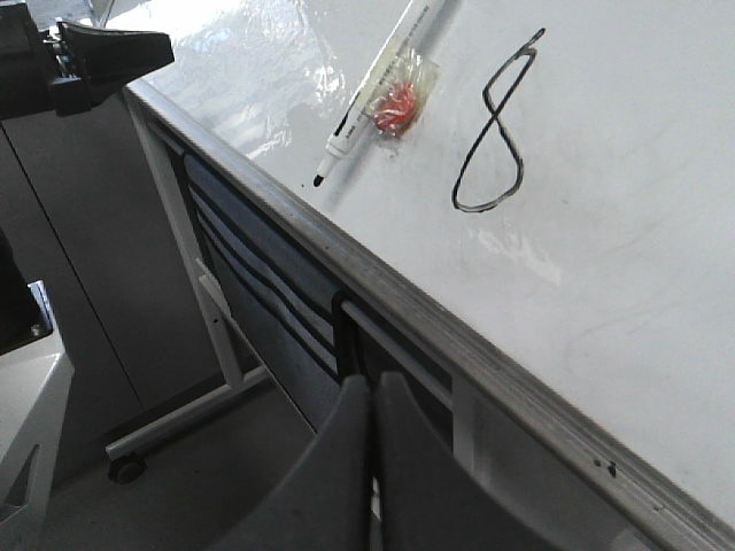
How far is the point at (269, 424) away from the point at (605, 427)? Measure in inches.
47.4 in.
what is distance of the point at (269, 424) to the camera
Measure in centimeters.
132.5 cm.
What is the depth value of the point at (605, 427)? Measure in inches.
8.3 in.
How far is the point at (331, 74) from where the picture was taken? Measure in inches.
14.9 in.
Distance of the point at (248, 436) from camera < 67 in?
Yes.
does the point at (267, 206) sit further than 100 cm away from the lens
No.
